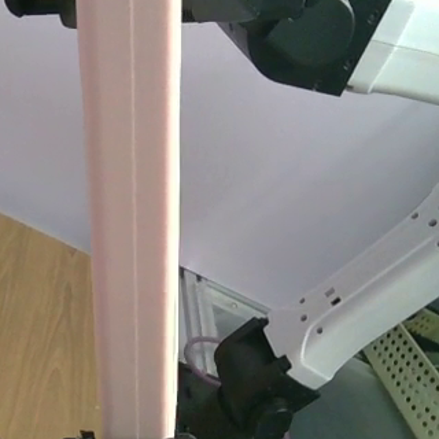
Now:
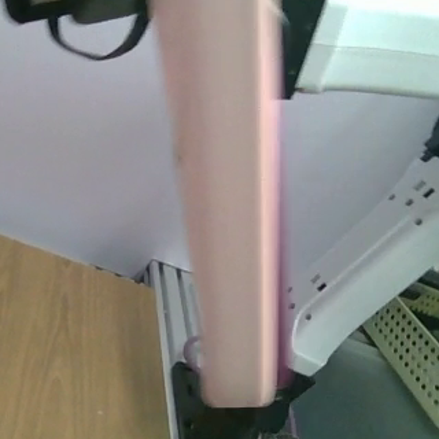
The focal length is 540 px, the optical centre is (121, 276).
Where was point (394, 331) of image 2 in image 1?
[389, 349]
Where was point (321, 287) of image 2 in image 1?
[335, 301]
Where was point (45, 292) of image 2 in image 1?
[50, 280]
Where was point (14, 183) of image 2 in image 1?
[26, 164]
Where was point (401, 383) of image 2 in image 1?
[391, 402]
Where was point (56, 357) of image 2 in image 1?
[57, 347]
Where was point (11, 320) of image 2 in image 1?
[14, 305]
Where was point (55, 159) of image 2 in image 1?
[70, 145]
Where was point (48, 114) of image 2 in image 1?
[69, 98]
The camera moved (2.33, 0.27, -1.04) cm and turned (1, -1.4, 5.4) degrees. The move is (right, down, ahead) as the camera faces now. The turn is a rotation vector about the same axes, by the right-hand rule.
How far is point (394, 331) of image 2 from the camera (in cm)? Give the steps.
Same point in image 1: (389, 349)
Lens distortion: small
Corrected for the turn = (389, 349) rotated by (-1, 1.4, -5.4) degrees = (412, 333)
Shift in x = 412 - 394 = 18 px
Pixels from centre = 412 - 121 = 291 px
Depth = (focal length * move right - pixels from centre * move ahead) / shift = (540 * 2.33 - 291 * (-1.04)) / 18 = (1258.2 - (-302.64)) / 18 = 1560.84 / 18 = 86.7 cm
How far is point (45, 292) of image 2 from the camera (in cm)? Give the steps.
Same point in image 1: (50, 280)
Lens distortion: small
Corrected for the turn = (50, 280) rotated by (-1, 1.4, -5.4) degrees = (64, 295)
Shift in x = 64 - 45 = 19 px
Pixels from centre = 64 - 121 = -57 px
Depth = (focal length * move right - pixels from centre * move ahead) / shift = (540 * 2.33 - (-57) * (-1.04)) / 19 = (1258.2 - 59.28) / 19 = 1198.92 / 19 = 63.1 cm
